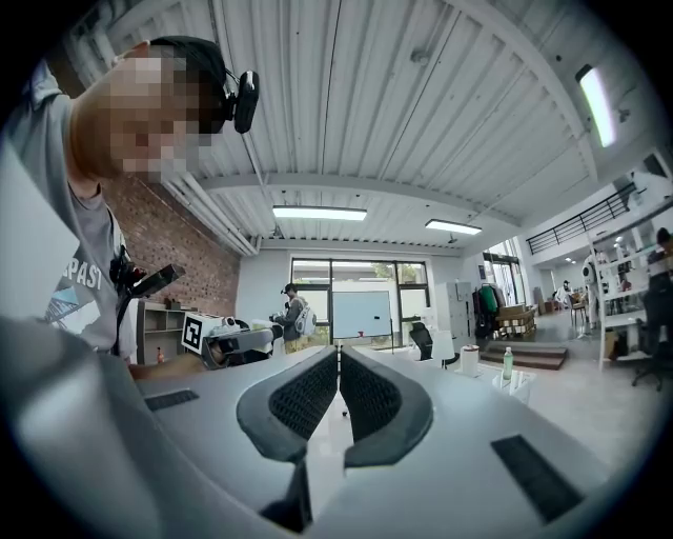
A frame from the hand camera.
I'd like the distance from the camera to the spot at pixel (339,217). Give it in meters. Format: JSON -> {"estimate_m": 2.046}
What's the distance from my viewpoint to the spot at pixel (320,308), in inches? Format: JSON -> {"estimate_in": 140.6}
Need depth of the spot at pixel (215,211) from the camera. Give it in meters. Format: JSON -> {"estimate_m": 1.686}
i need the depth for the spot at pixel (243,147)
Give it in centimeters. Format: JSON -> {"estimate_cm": 129.4}
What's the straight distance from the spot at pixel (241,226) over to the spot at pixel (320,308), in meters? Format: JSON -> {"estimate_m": 2.425}
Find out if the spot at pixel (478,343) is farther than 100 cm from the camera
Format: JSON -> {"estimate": true}
